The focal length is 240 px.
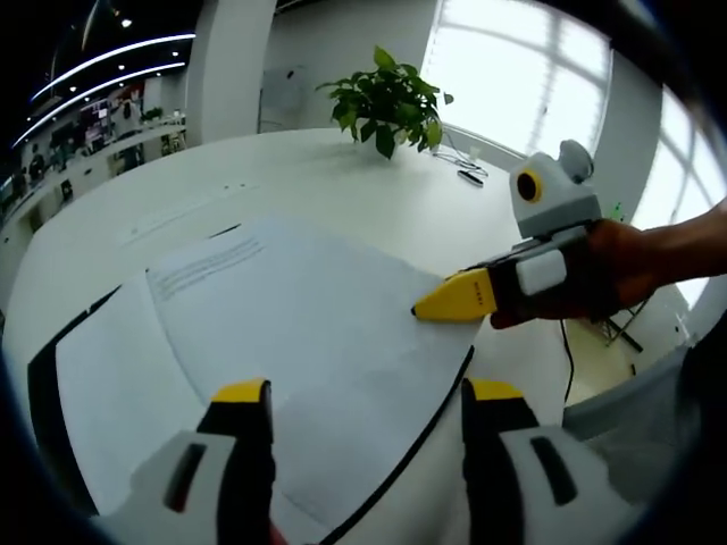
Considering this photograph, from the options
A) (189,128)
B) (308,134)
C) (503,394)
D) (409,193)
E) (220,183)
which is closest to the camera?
(503,394)

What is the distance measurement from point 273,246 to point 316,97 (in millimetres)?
2911

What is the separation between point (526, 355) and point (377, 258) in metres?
0.210

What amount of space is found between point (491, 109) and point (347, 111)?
1828 millimetres

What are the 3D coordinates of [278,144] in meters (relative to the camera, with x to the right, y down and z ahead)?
(-0.307, -0.447, 0.712)

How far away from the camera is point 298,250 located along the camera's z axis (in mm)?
265

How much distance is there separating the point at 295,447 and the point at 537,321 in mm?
310

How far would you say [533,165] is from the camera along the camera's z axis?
0.466 ft

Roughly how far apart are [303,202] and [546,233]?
13.70 inches

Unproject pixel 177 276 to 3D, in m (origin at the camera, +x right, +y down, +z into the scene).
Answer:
(-0.198, 0.004, 0.195)

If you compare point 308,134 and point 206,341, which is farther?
point 308,134

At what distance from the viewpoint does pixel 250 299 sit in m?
0.198

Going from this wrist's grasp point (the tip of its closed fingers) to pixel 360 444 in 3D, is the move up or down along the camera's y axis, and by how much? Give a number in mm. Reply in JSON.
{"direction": "down", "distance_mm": 50}

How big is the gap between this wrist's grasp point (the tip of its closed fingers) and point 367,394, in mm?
44

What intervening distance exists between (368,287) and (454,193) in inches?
18.62

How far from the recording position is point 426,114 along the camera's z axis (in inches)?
23.39

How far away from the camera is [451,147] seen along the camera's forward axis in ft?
6.354

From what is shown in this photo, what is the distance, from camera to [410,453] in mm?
130

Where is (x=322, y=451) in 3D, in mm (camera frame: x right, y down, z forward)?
(-28, 110, 116)

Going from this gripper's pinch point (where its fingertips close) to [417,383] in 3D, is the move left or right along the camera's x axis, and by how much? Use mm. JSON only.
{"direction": "right", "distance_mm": 34}

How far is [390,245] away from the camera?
321 millimetres

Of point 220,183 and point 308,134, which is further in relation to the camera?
point 308,134

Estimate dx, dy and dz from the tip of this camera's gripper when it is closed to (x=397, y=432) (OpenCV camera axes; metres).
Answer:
(0.016, 0.046, 0.016)

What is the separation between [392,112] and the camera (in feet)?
1.884

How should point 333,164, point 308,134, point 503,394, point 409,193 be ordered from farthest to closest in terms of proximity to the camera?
point 308,134 → point 333,164 → point 409,193 → point 503,394

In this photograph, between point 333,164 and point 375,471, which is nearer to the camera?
point 375,471

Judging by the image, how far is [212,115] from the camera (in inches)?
67.77
